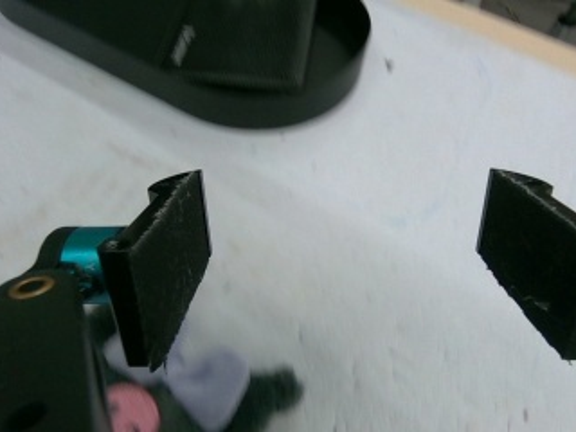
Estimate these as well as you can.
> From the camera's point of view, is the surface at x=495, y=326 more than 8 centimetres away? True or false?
True
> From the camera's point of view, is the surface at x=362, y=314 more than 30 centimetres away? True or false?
False
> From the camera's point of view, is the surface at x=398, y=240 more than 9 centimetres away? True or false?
True
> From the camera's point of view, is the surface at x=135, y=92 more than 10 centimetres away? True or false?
True
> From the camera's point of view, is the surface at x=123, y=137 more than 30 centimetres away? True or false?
False
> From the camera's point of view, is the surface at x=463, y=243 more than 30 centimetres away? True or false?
False
